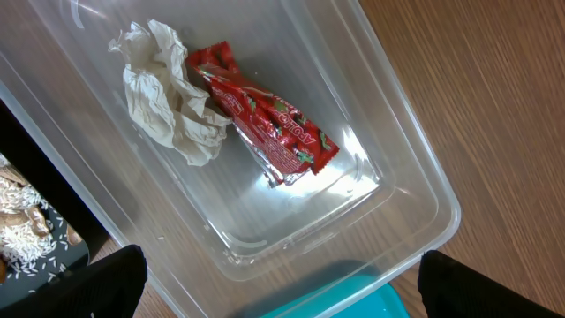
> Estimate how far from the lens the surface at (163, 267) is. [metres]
0.286 m
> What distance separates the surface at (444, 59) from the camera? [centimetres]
26.6 cm
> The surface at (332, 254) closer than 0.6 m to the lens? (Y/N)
Y
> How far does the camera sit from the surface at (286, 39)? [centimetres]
25.4 cm
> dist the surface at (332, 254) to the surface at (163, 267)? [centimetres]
17.1 cm
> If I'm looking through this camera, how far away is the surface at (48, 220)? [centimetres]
26.6 cm
